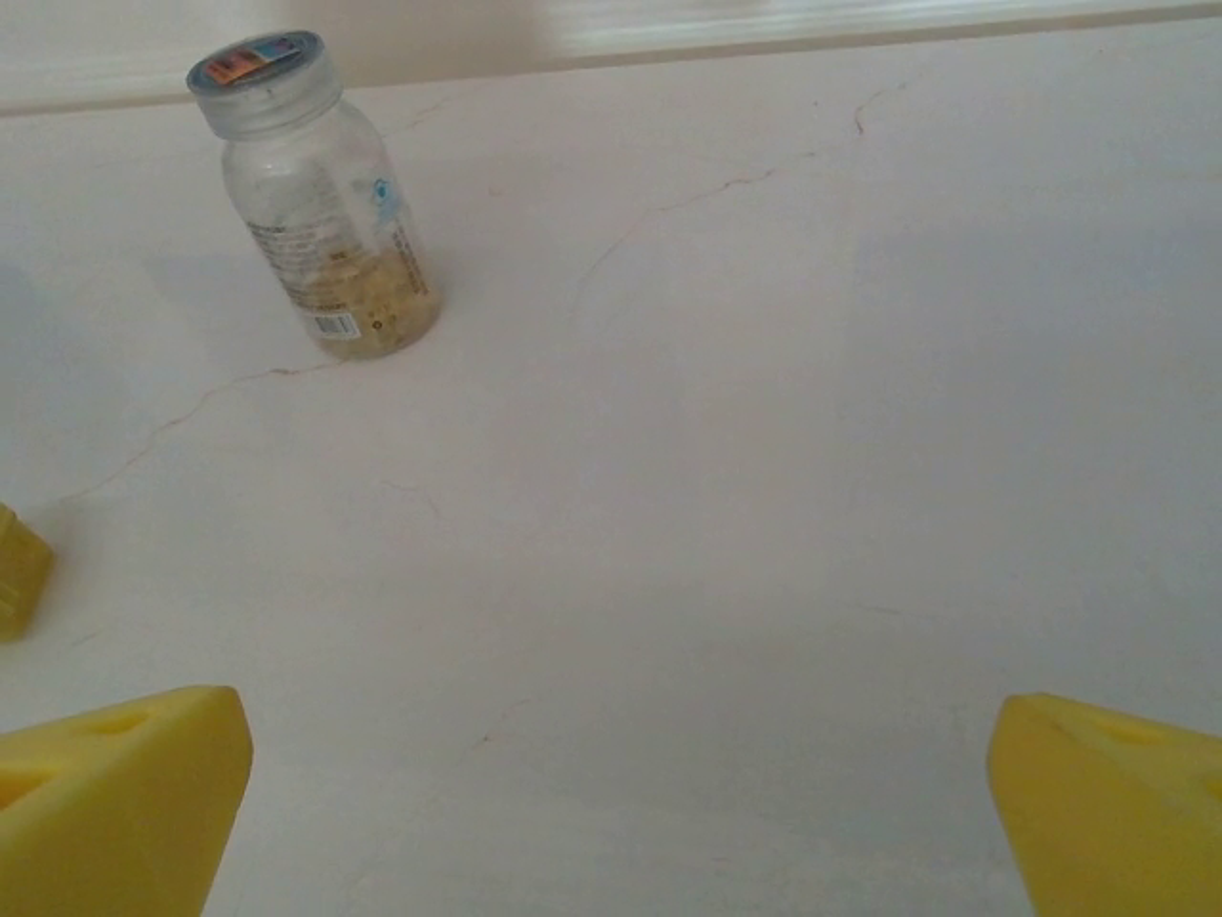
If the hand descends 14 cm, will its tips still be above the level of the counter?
No.

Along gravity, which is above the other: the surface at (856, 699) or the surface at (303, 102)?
The surface at (303, 102).

